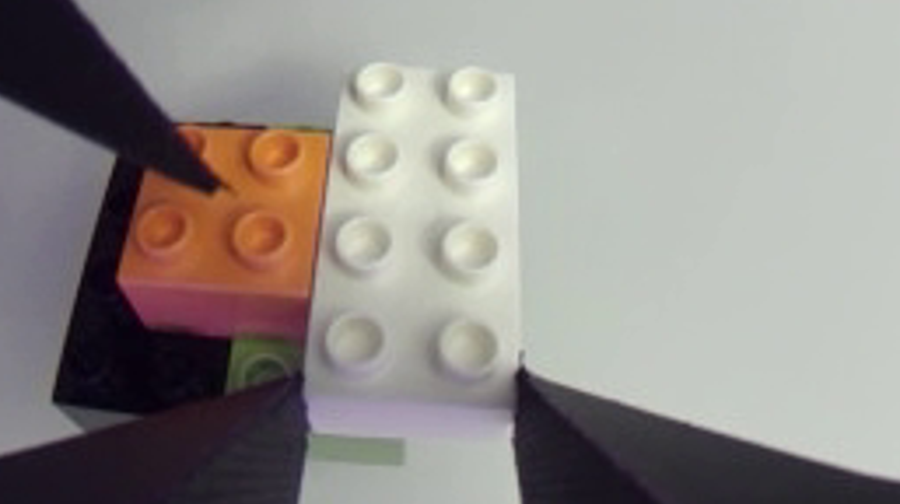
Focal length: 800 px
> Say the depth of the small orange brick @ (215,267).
124 mm.
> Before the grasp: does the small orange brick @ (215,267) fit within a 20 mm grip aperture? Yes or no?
No.
